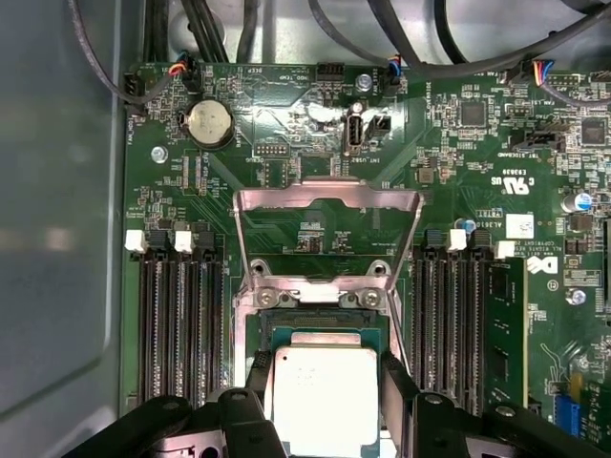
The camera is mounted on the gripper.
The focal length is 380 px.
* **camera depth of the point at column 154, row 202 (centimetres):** 17.4
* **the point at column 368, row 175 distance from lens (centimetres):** 17.6
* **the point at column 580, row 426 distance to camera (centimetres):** 16.4
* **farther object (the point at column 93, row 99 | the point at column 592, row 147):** point at column 592, row 147
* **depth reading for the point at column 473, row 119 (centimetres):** 17.7
